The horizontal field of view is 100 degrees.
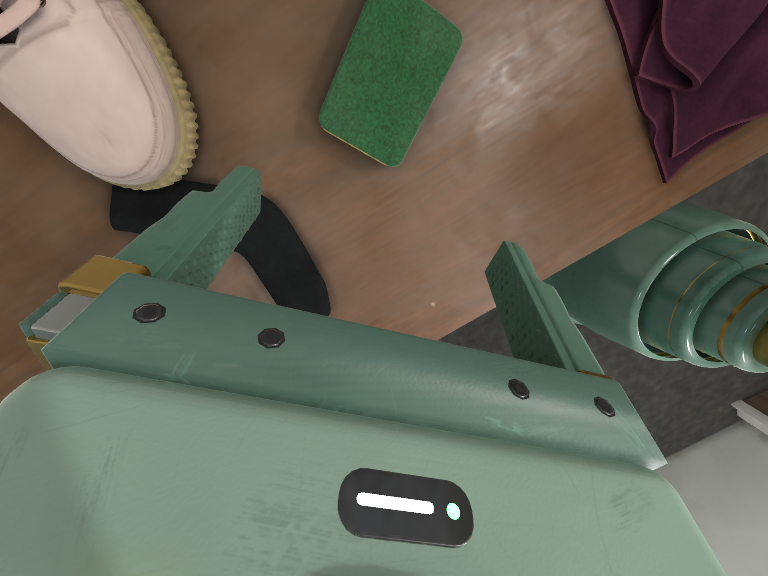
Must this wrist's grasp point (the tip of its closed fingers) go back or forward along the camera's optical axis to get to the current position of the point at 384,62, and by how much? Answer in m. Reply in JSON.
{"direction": "forward", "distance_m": 0.060}

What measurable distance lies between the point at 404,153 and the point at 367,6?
0.09m

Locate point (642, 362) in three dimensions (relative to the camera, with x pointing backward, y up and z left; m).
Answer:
(-1.461, -0.336, -1.165)

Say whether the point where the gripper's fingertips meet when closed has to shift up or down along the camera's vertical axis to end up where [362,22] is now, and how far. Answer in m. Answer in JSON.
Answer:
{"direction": "up", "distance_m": 0.135}

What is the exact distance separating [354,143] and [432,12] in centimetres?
9.1

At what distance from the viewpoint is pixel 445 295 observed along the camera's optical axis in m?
0.32

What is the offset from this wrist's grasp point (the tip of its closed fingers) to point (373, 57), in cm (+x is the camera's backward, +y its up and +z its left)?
(-5.8, 11.9, 0.7)

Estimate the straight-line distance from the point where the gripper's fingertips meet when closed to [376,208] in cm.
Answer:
13.4

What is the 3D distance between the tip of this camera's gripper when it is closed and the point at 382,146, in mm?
107

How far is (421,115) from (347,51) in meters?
0.06

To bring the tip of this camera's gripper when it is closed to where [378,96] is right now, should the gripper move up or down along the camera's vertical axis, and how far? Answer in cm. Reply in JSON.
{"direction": "up", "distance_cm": 10.0}

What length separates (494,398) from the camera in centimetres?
6.3

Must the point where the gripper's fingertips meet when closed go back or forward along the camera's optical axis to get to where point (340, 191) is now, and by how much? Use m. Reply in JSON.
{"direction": "forward", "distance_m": 0.118}

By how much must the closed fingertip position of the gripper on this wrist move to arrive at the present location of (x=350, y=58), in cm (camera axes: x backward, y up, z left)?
(-5.6, 11.8, 2.1)

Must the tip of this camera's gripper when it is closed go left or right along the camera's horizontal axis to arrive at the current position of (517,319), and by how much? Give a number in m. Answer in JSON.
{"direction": "right", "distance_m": 0.051}

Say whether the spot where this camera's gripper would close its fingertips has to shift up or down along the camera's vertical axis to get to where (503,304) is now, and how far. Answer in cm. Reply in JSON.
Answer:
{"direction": "down", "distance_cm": 3.6}

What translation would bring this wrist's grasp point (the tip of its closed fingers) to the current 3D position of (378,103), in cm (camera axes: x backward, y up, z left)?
(-6.9, 9.6, 0.4)

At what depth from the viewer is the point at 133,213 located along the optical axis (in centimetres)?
23.8

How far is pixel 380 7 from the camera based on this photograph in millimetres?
199

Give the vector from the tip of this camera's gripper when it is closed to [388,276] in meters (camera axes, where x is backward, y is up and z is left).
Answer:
(-0.154, -0.018, -0.004)
